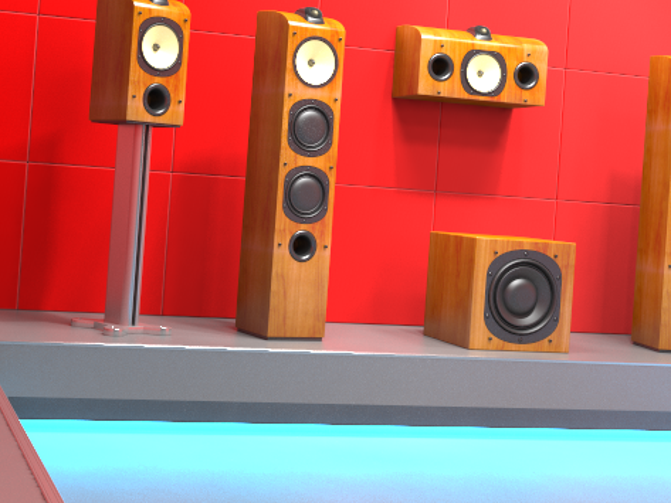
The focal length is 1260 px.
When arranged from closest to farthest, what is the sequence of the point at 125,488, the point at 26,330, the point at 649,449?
the point at 125,488
the point at 26,330
the point at 649,449

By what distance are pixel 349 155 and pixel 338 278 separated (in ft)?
1.47

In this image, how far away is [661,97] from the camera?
4.52m

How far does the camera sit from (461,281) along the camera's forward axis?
4.16 meters

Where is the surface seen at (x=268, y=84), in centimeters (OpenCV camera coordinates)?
(-21, -53, 396)

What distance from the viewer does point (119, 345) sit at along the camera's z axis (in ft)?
11.5

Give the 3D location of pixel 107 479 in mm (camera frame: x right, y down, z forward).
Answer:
(-545, 544, 3003)

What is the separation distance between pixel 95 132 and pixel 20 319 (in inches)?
28.1

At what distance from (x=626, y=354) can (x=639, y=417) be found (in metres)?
0.22

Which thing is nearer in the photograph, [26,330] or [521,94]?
[26,330]

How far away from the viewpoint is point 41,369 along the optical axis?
3.44m

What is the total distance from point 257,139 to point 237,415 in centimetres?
87

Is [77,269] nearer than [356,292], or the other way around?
[77,269]

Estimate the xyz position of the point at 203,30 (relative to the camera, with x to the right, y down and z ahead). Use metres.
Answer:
(-0.46, -0.77, 4.34)

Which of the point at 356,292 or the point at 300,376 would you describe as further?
the point at 356,292

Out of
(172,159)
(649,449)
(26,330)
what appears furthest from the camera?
(172,159)

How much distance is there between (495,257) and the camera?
13.5 ft

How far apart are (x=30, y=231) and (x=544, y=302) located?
1714mm

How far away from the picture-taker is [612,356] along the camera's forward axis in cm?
424

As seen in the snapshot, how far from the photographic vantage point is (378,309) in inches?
183

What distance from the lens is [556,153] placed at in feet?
15.9

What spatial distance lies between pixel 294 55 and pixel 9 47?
100cm

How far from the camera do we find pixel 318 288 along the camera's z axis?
157 inches
